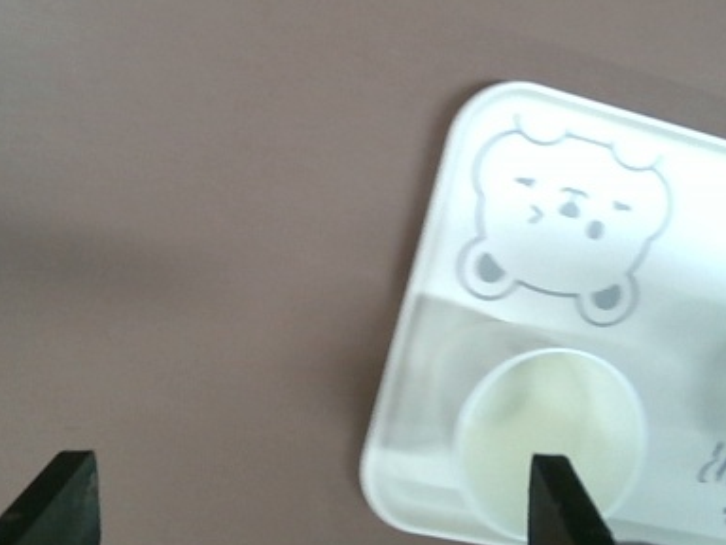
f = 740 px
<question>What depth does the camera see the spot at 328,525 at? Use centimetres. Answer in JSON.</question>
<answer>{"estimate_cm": 36.8}</answer>
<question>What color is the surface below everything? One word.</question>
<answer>Brown</answer>
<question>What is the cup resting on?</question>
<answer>the white tray</answer>
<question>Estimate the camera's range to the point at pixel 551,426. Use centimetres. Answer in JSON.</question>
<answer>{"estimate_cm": 36.2}</answer>
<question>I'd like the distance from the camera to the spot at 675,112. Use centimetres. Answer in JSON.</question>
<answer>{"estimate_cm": 35.4}</answer>
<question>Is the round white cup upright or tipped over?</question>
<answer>upright</answer>
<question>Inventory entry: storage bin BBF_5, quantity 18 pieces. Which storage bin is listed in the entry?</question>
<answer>The listed storage bin is BBF_5.</answer>
